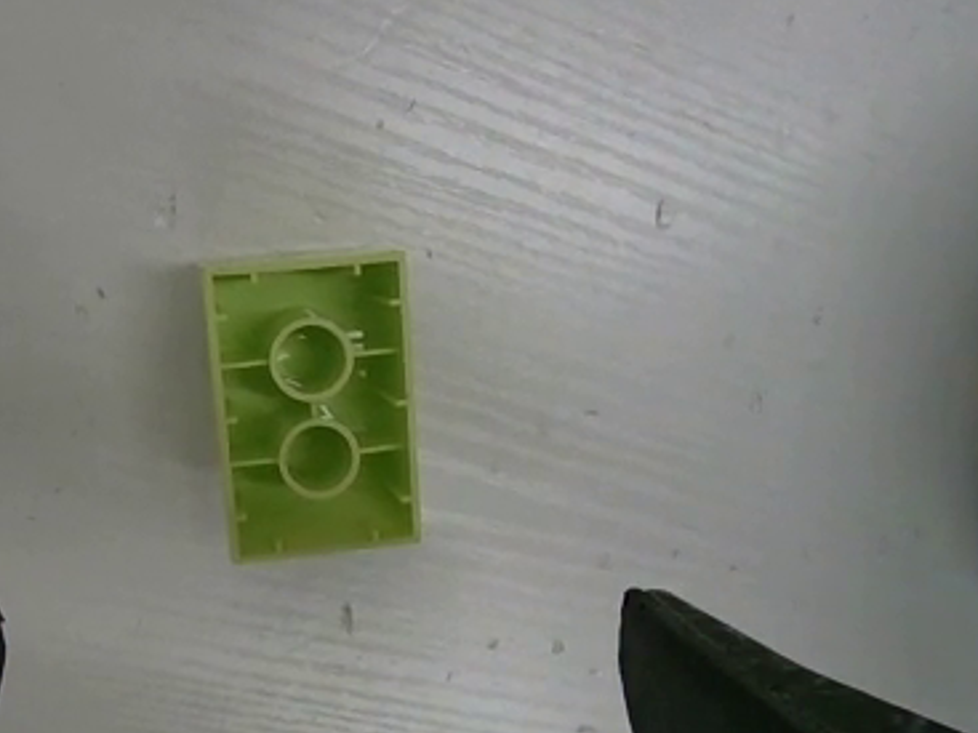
Moving sideways at a steady speed, the lime green lego at [310, 331] would exit the picture quickest by heading which way, right or left? -> left
If the frame stays fixed, which way must the picture move to put the lime green lego at [310, 331] in the centre, left or right? -> right
